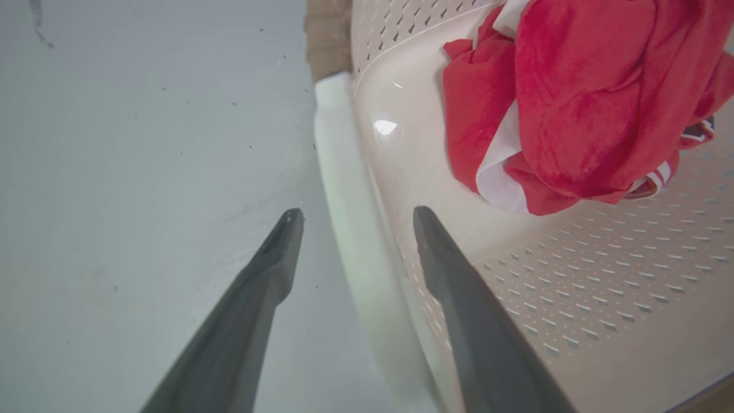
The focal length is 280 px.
[request] How much further from the lens than the spot at pixel x=537, y=320 is the spot at pixel x=124, y=187?
[reply] 0.052 m
[request] the spot at pixel x=609, y=274 further from lens than the spot at pixel x=127, y=289
[reply] no
[request] Is the spot at pixel x=548, y=141 nearer the camera than the spot at pixel x=83, y=194 is?
[reply] yes
[request] What is the Euclidean distance between the spot at pixel x=124, y=187 and the spot at pixel x=548, y=141?
[reply] 0.335 m
[request] Checking: how far is the spot at pixel x=245, y=115 from my camera right now?
[reply] 0.233 m
